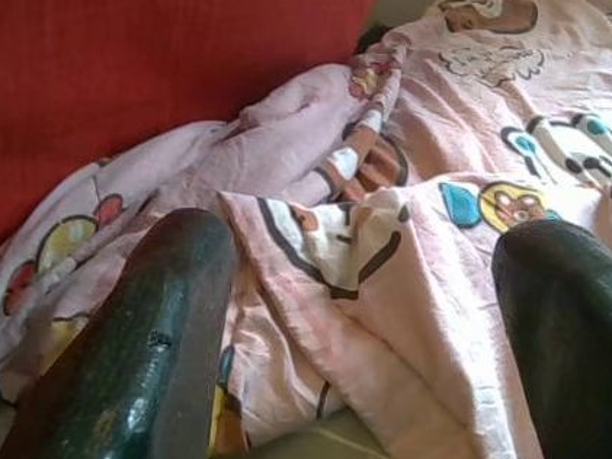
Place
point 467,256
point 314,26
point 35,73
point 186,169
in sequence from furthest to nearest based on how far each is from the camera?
point 314,26 → point 186,169 → point 467,256 → point 35,73

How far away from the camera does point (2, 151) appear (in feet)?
1.43

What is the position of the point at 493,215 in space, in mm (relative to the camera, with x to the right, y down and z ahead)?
(167, -13, 522)

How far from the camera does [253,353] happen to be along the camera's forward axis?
44.0 centimetres

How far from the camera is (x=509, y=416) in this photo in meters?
0.41

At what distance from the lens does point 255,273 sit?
1.559ft

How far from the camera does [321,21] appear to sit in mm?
700

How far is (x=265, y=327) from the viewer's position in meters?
0.45

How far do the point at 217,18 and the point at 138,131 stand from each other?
13.9 cm

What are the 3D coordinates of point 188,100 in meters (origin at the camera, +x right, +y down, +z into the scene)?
(-0.124, -0.134, 0.613)

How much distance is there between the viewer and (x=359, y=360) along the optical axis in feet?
1.45

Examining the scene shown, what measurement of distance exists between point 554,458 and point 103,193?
1.644 feet

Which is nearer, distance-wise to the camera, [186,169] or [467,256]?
[467,256]

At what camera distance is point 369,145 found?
66.3 cm

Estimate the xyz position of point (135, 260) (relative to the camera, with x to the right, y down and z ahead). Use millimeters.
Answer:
(-25, 4, 85)

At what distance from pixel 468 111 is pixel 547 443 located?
70.3 cm

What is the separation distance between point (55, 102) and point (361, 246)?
0.867 ft

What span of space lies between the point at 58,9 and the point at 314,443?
1.158 ft

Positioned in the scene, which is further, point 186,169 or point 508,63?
point 508,63

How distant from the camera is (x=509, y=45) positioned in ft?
2.96

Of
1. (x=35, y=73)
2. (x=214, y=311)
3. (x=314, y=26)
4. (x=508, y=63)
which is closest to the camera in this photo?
(x=214, y=311)

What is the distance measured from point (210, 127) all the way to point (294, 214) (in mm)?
200

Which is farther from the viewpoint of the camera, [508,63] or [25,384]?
[508,63]
